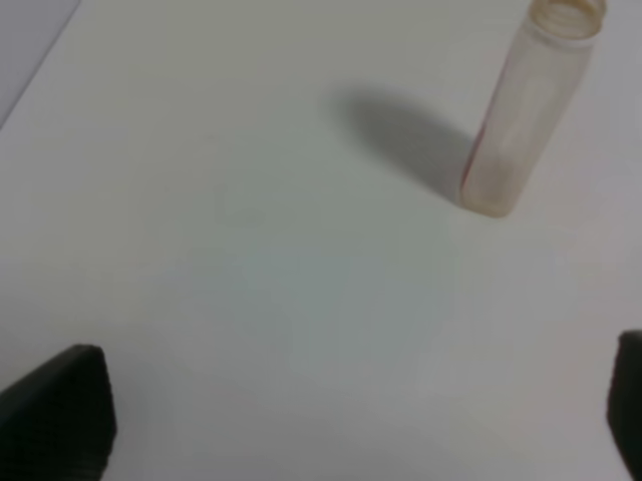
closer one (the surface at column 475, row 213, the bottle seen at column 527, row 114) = The bottle seen at column 527, row 114.
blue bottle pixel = Not found.
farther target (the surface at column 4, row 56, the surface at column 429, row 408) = The surface at column 4, row 56.
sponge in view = 0.
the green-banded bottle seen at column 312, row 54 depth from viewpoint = No green-banded bottle visible.
